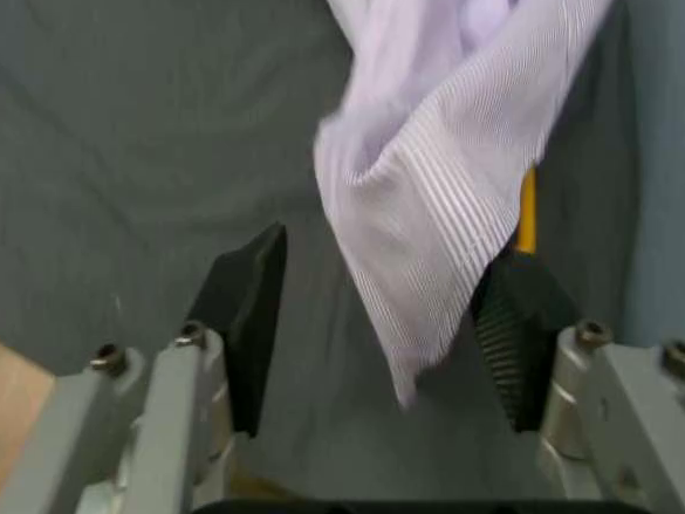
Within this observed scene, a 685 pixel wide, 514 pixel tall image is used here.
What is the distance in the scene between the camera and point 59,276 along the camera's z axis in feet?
0.905

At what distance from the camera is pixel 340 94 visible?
306 millimetres

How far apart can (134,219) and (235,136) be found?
3.54 inches

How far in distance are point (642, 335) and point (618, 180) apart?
8.6 cm

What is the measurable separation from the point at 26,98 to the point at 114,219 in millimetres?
124

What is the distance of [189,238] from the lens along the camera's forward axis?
280 millimetres

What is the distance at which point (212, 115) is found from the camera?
1.003 feet

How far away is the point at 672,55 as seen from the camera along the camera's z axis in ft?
0.878

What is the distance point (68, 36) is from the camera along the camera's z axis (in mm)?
332

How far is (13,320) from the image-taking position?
271 millimetres

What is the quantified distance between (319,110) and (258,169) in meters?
0.060

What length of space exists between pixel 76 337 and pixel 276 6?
25.4 centimetres

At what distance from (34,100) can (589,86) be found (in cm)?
45.3

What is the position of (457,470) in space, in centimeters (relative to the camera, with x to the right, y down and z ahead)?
(7.6, 10.6, 25.2)

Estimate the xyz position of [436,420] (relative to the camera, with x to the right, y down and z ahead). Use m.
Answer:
(0.063, 0.083, 0.259)

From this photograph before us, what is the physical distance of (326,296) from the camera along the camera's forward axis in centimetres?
27.2

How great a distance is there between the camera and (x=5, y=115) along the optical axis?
0.308 metres

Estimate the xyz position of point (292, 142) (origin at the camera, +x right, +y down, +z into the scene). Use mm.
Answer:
(-40, -67, 297)
